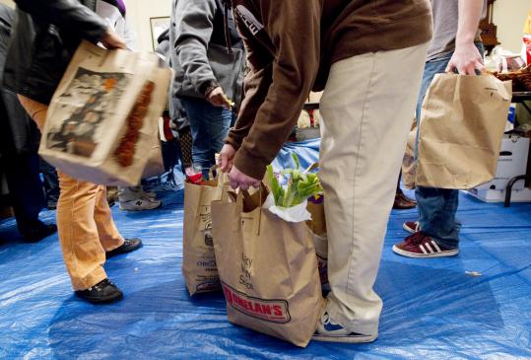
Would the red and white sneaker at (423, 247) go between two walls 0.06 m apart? no
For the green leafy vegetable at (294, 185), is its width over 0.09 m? yes
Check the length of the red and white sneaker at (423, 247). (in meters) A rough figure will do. approximately 0.3 m
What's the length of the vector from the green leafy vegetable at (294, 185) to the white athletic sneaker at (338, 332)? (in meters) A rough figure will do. approximately 0.5 m
